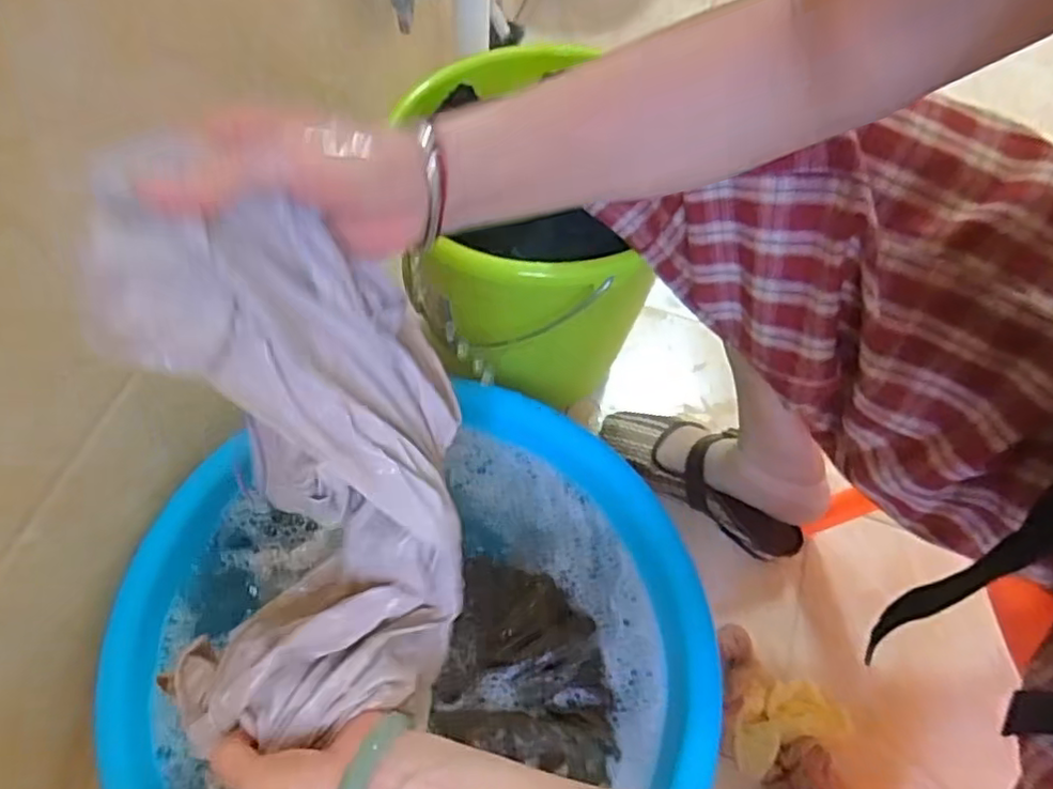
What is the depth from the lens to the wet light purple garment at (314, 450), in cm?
33.3
